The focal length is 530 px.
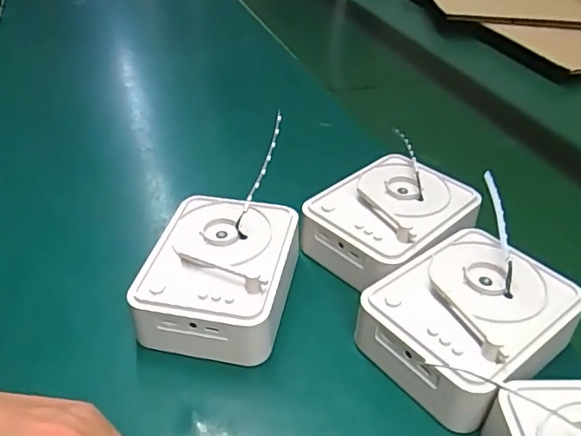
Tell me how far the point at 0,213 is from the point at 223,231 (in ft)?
5.615

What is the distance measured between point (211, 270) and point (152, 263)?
0.042m

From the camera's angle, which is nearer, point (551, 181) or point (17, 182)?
point (551, 181)

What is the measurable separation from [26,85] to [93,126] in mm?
239

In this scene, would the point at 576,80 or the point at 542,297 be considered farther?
the point at 576,80

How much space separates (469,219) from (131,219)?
5.316 ft

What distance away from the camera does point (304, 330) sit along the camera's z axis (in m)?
0.386

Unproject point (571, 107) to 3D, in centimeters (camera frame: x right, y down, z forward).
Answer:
(42.4, -16.8, 81.9)

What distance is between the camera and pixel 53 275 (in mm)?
1862

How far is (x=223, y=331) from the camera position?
1.109 feet

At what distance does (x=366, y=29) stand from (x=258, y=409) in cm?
85.3

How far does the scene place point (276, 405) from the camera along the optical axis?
34.1cm

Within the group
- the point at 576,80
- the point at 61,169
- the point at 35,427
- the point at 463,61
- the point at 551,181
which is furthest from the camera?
the point at 61,169

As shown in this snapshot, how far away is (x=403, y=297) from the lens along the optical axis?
0.349m

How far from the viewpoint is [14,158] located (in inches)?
69.00

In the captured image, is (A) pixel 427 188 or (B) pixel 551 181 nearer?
(A) pixel 427 188

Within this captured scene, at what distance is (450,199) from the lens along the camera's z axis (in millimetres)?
430

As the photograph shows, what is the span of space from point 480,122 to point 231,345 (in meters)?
0.499

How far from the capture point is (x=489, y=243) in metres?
0.386

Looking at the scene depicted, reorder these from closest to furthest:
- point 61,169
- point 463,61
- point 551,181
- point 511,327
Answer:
point 511,327 < point 551,181 < point 463,61 < point 61,169

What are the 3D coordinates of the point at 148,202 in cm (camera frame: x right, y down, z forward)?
(-49.0, -5.2, 180.4)

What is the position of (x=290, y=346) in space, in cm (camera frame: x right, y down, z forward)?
(0.0, 9.0, 37.5)

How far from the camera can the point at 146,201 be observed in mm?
1811
